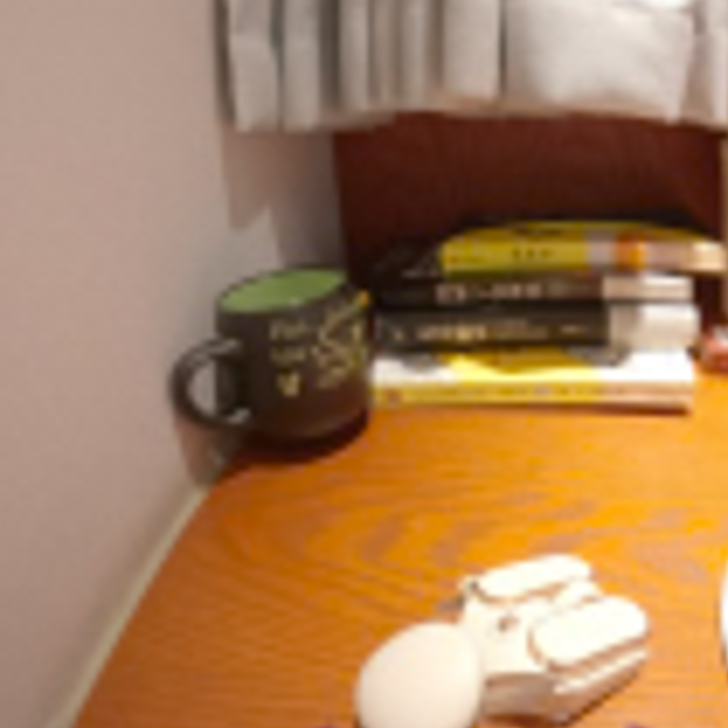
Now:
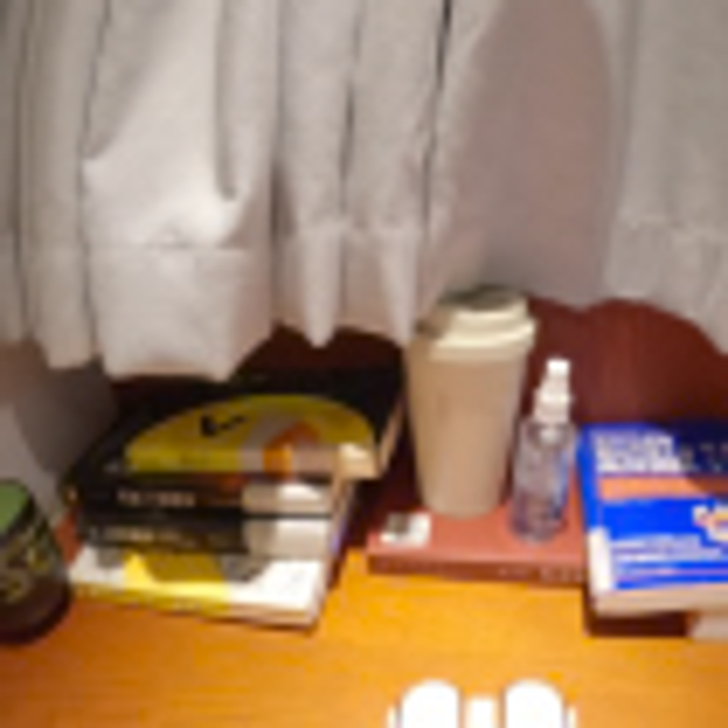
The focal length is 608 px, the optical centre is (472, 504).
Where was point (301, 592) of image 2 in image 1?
[684, 371]
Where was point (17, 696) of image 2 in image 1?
[326, 509]
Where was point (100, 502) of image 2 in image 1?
[408, 304]
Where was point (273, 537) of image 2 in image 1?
[638, 323]
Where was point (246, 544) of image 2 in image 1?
[606, 332]
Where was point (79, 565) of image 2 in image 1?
[380, 371]
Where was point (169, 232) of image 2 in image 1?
out of view
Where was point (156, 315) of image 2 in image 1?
[610, 53]
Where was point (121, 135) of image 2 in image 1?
out of view
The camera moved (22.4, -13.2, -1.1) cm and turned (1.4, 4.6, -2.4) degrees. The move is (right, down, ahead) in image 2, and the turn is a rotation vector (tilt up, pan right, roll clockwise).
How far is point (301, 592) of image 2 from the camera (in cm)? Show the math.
In image 1: (684, 371)
Lens distortion: too large to triangulate
Depth by eye: about 39.8 cm
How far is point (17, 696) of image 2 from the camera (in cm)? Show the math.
In image 1: (326, 509)
Lens distortion: too large to triangulate
Depth by eye: about 32.7 cm
